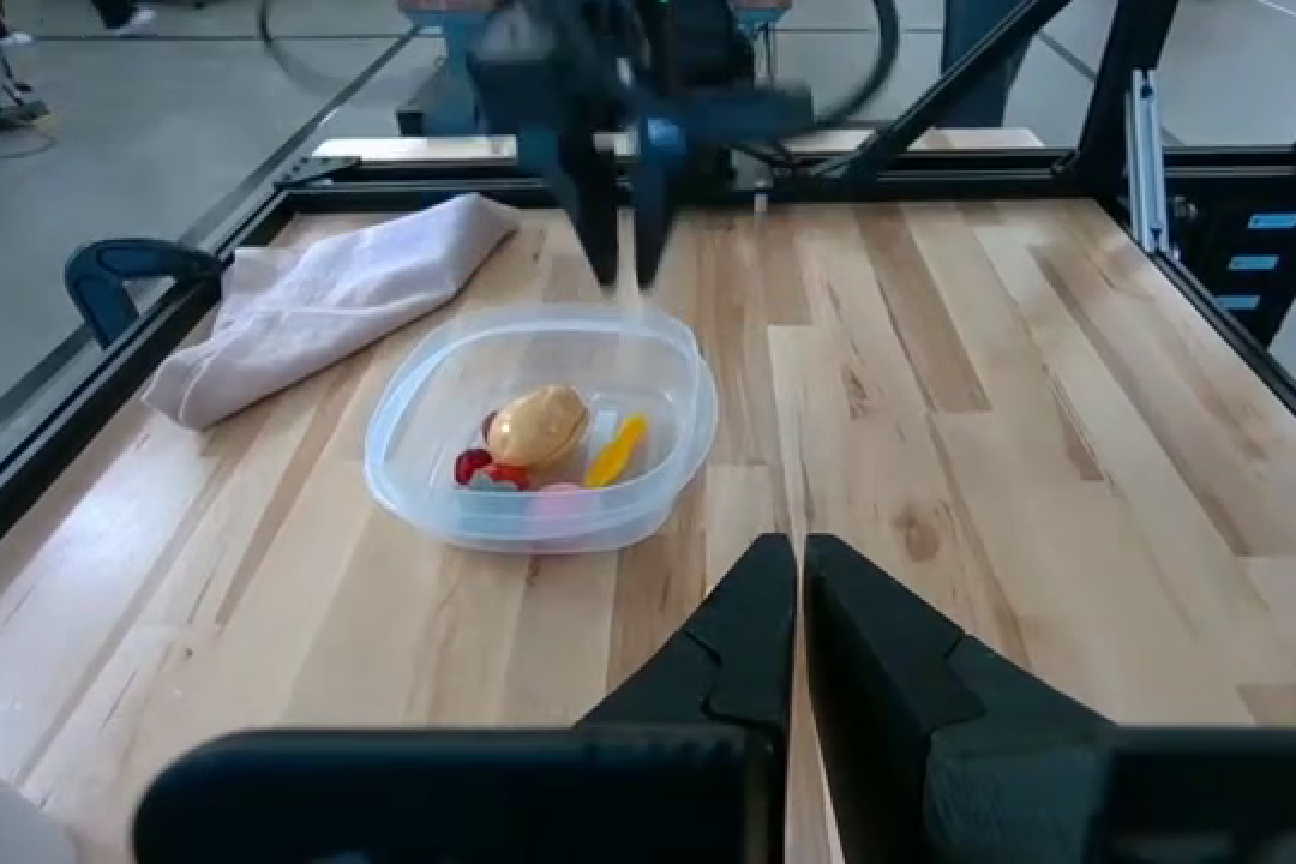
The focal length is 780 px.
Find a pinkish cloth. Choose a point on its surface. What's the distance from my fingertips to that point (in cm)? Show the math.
Where the fingertips would meet: pixel (812, 575), depth ≈ 11.0 cm
Pinkish cloth: pixel (320, 298), depth ≈ 54.6 cm
Forward = object depth - fingertip depth = 54.6 - 11.0 = 43.6 cm
Right of the fingertips ≈ -30.7 cm
Down from the fingertips ≈ -11.9 cm
Straight-line distance = sqrt(forward^2 + right^2 + down^2) = sqrt(43.6^2 + (-30.7)^2 + (-11.9)^2) = 54.6 cm
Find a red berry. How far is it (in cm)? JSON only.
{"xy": [476, 459], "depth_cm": 41.9}
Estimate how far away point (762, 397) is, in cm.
49.0
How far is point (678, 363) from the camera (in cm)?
49.4
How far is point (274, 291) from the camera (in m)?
0.557
